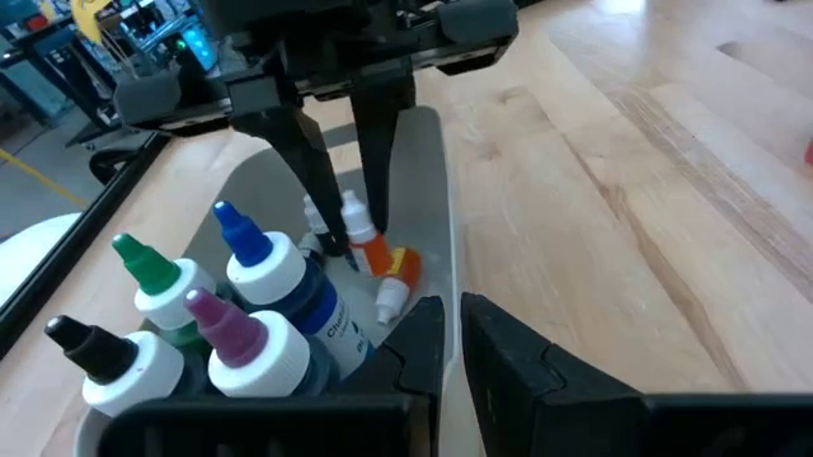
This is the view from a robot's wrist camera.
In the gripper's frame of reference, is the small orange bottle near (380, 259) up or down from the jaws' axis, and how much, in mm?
The gripper should go 31 millimeters down.

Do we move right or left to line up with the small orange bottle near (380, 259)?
It's left for the small orange bottle near (380, 259).

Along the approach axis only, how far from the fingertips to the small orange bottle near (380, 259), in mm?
101 millimeters ahead.

